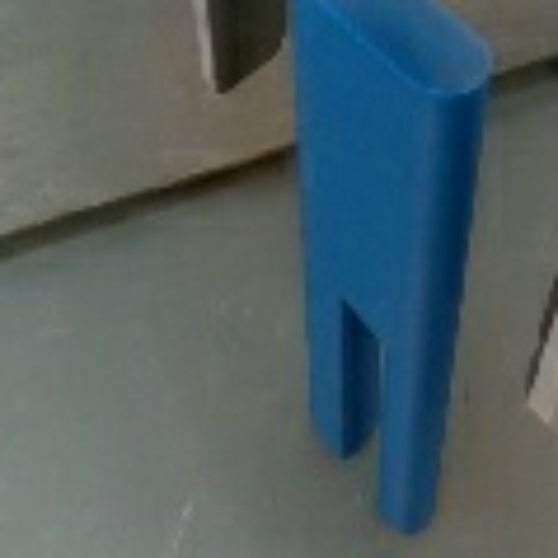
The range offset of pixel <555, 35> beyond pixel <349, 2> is 147 mm.
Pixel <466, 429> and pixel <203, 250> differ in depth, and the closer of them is pixel <466, 429>.
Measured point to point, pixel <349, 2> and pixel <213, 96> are 128 mm apart.
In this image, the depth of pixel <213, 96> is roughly 247 mm.
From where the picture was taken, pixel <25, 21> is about 236 mm away.
